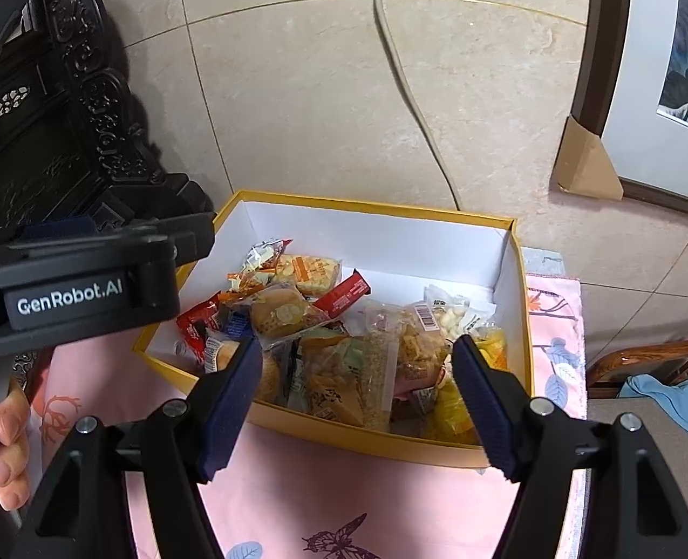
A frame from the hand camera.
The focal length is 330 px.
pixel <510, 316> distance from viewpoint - 29.0 centimetres
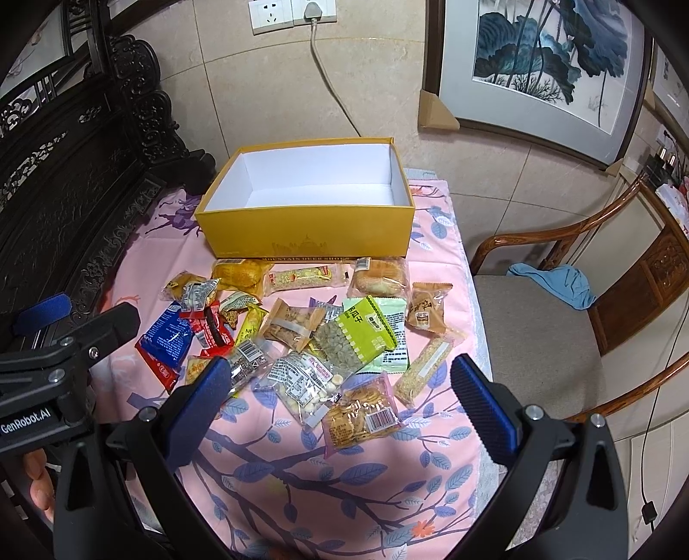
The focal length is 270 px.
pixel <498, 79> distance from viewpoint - 35.9 centimetres
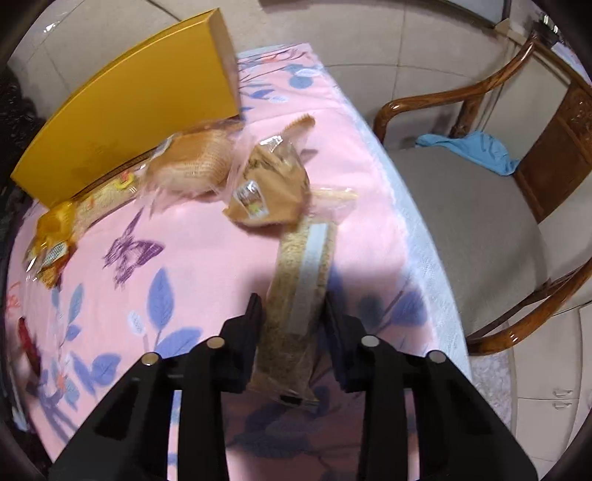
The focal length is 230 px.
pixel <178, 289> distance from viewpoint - 14.2 centimetres
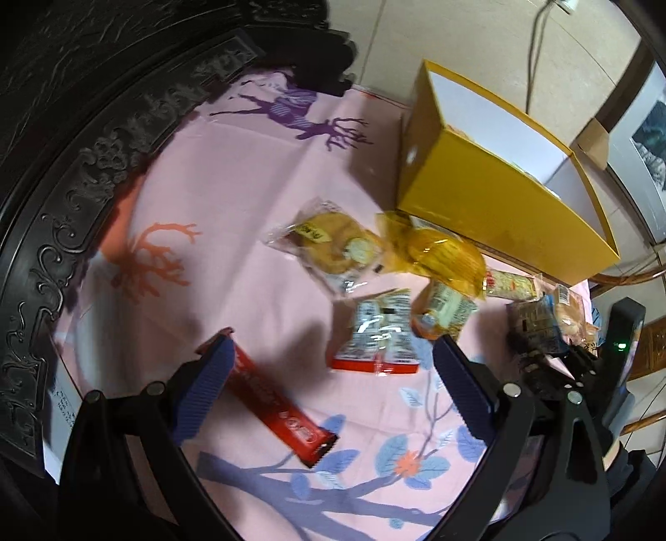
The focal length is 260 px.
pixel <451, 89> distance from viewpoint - 28.7 centimetres
